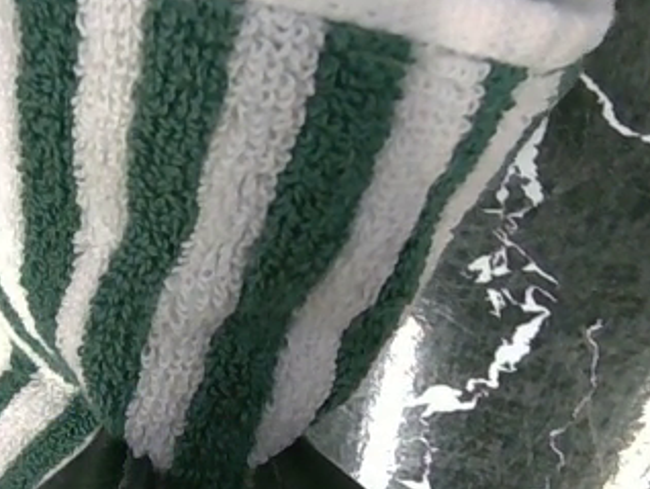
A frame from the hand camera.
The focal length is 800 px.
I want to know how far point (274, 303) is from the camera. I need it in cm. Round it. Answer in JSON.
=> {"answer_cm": 9}
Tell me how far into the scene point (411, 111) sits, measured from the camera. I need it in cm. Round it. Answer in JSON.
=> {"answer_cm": 8}
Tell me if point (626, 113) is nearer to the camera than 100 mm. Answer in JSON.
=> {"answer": false}
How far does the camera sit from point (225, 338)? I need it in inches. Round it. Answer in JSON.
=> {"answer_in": 4}
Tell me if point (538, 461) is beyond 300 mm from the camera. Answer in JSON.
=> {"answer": false}
